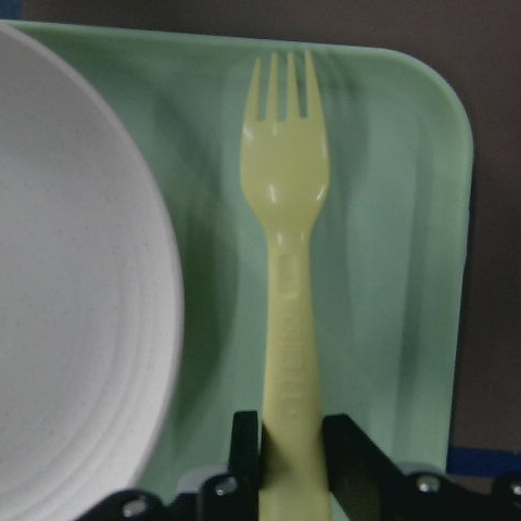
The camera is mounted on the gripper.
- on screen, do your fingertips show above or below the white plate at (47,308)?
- Below.
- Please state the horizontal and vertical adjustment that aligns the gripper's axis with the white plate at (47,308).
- 8.6 centimetres to the left, then 4.0 centimetres up.
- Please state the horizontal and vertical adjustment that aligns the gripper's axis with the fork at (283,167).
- 0.3 centimetres to the left, then 8.8 centimetres up.
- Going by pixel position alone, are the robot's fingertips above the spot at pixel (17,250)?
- No.
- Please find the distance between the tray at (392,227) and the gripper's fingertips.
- Roughly 8.0 centimetres.
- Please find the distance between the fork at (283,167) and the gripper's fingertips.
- Roughly 9.1 centimetres.
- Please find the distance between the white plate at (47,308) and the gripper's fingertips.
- Roughly 9.7 centimetres.
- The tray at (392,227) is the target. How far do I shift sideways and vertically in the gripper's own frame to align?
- 3.5 centimetres to the right, then 6.8 centimetres up.
